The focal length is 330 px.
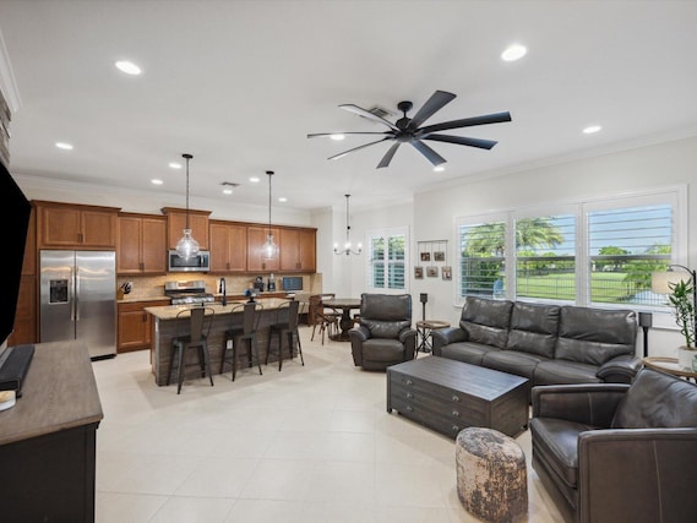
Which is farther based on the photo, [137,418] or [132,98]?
[137,418]

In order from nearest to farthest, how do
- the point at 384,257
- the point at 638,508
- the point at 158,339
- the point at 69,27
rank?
the point at 638,508 → the point at 69,27 → the point at 158,339 → the point at 384,257

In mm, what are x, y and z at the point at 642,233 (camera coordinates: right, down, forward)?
(3404, -328, 3827)

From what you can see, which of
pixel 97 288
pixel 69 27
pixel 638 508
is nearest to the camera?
pixel 638 508

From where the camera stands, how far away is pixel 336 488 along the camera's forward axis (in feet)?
7.70

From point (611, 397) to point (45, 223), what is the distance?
7225 mm

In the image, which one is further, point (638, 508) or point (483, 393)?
point (483, 393)

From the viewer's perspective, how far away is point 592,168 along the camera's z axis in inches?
165

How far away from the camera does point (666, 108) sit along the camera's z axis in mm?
3080

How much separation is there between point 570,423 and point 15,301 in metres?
3.90

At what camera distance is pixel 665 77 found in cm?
258

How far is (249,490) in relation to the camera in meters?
2.34

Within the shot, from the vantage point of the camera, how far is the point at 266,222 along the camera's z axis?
27.0ft

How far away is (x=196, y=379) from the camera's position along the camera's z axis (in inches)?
179

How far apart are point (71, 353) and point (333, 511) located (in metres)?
2.20

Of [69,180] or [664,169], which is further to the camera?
[69,180]

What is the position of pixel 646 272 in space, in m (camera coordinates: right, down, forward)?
(3.43, 0.13, 3.81)

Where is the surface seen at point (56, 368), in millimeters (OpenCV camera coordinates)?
(-1865, 682, 2171)

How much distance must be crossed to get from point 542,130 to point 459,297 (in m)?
2.86

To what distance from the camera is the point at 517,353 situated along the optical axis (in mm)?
4024

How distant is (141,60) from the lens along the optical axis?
7.72 feet

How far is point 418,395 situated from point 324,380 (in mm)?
1652

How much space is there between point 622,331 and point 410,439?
2601 mm
